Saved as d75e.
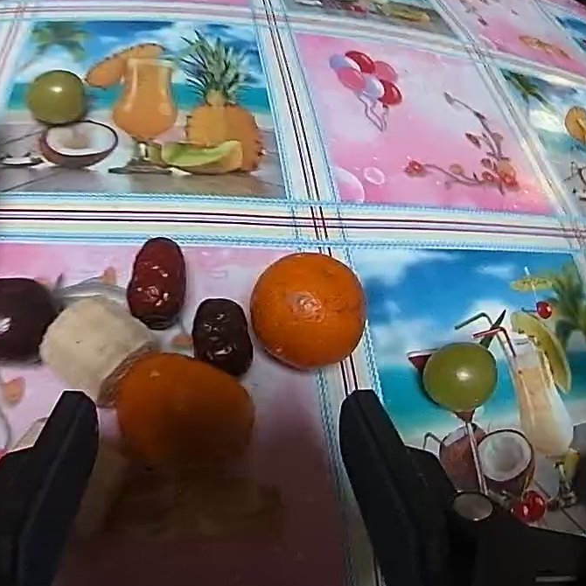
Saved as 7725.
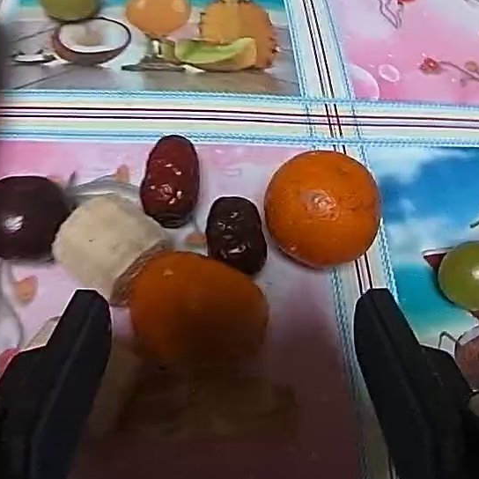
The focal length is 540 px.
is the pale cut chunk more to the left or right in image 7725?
Left
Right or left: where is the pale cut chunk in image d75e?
Left
